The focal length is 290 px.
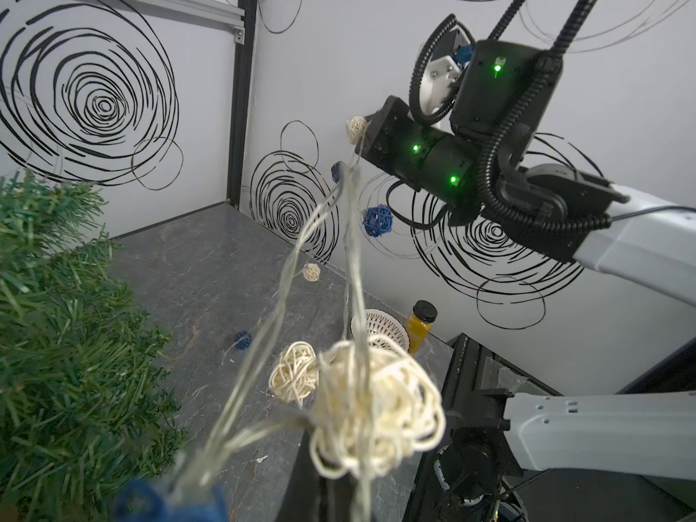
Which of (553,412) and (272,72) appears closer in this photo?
(553,412)

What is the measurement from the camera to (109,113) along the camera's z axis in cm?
51.2

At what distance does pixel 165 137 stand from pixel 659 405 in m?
0.859

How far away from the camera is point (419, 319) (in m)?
0.549

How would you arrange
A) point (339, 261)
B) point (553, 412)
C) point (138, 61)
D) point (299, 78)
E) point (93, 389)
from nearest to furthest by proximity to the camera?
1. point (93, 389)
2. point (553, 412)
3. point (138, 61)
4. point (299, 78)
5. point (339, 261)

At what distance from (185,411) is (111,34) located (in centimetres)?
58.9

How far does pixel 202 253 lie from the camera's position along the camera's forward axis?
0.635 meters

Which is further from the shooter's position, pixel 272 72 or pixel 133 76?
pixel 272 72

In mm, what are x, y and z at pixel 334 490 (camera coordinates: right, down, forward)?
(-3, 47, 63)

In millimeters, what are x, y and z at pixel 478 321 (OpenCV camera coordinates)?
(283, 125, 667)

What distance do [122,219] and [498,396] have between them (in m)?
0.778

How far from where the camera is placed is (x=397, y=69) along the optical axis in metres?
0.561

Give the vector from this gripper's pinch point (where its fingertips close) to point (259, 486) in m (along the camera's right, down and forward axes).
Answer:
(-0.103, 0.212, 0.257)

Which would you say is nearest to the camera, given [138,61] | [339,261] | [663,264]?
[663,264]

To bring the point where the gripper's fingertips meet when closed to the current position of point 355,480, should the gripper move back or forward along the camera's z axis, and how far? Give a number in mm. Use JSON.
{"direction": "back", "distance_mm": 27}

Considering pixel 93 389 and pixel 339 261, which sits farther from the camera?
pixel 339 261

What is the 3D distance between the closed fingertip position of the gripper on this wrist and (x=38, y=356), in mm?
157

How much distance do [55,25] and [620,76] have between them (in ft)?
2.685

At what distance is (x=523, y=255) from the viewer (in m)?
0.578

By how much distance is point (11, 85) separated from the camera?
39.1 cm

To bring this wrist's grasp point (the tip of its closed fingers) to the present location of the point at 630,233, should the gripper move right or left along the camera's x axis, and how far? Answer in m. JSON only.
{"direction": "right", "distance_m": 0.212}

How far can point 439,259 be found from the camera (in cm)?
65.7

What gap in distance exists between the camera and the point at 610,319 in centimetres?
55.2

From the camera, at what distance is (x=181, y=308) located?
20.02 inches

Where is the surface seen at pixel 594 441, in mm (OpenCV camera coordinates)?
(243, 168, 311)

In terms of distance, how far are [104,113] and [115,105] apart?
0.024 m

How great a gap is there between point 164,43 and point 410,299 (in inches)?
28.43
